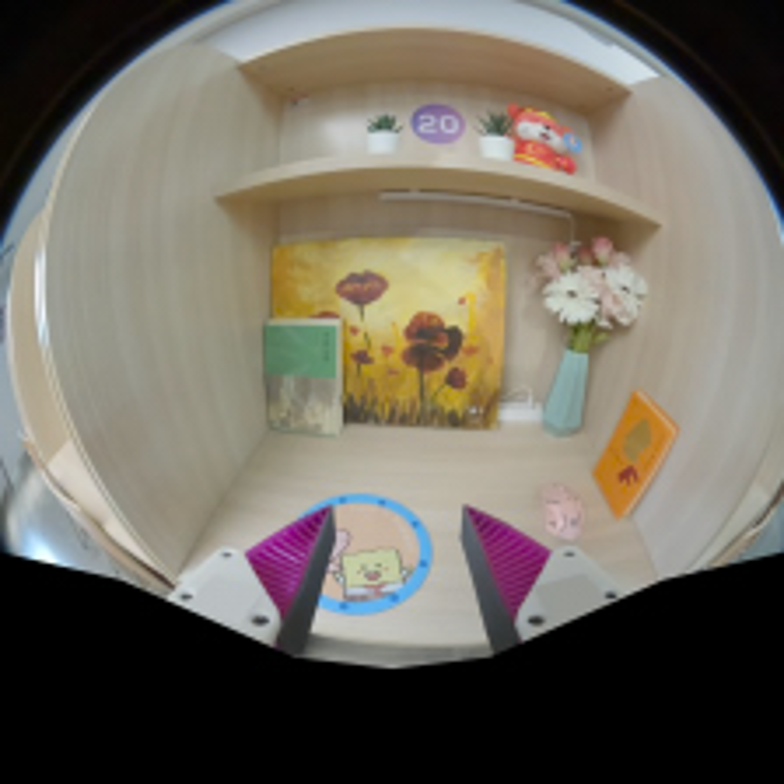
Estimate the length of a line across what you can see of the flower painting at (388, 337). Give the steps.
True size ≈ 38.2 cm
Edge pixels: (388, 239), (388, 421)
Size in the image = 421 - 239 = 182 px
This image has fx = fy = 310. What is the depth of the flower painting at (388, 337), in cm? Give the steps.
Distance from the camera = focal length × true size / size in the image = 310 × 38.2 / 182 = 65.1 cm
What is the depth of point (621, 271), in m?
0.41
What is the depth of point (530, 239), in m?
0.55
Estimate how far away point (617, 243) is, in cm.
43.1
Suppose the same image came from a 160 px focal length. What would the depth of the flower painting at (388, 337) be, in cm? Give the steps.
Distance from the camera = focal length × true size / size in the image = 160 × 38.2 / 182 = 33.6 cm
